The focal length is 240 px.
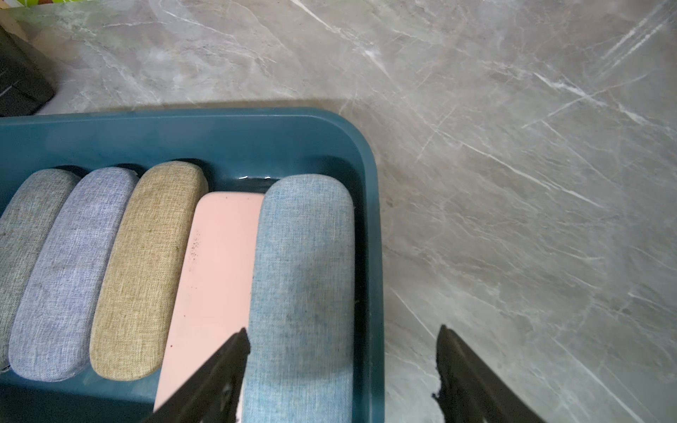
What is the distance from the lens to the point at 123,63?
29.6 cm

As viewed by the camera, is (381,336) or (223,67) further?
(223,67)

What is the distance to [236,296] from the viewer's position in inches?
6.84

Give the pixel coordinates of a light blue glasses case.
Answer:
(304, 279)

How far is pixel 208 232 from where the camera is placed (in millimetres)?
188

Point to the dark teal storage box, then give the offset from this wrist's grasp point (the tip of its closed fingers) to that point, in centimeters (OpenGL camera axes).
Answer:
(256,131), offset (-6.2, 10.7, -8.6)

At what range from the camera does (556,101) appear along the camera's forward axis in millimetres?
233

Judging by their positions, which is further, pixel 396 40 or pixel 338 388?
pixel 396 40

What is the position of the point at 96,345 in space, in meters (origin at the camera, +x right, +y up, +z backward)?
(-0.171, -0.090, -0.169)

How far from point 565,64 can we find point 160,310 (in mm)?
424

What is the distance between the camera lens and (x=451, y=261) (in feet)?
0.66

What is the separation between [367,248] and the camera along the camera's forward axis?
0.453 ft

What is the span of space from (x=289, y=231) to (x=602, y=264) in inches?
9.84

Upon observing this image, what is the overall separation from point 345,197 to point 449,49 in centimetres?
22.6

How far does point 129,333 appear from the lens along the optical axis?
0.17m

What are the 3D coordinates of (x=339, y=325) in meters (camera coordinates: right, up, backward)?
(0.001, -0.059, -0.131)

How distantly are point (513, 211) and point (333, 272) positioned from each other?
177 millimetres

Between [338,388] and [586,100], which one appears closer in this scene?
[338,388]

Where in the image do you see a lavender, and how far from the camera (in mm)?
(73,270), 184 mm

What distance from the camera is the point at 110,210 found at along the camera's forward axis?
20.0cm
